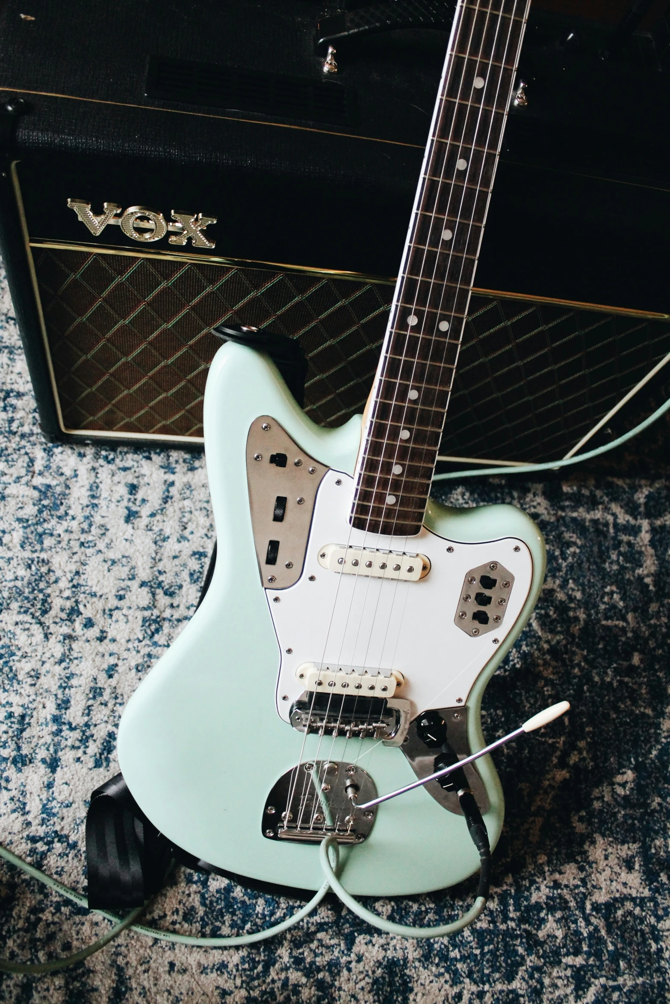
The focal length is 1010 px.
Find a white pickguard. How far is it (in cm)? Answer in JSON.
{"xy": [391, 610], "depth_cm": 73.8}
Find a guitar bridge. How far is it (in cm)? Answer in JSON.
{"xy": [352, 716], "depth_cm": 75.0}
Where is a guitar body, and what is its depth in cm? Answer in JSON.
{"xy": [323, 620], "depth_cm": 73.5}
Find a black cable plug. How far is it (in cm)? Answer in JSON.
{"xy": [469, 812], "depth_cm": 74.6}
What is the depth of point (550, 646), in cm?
98.8
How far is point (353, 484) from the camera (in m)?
0.717
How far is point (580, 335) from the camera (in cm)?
89.2
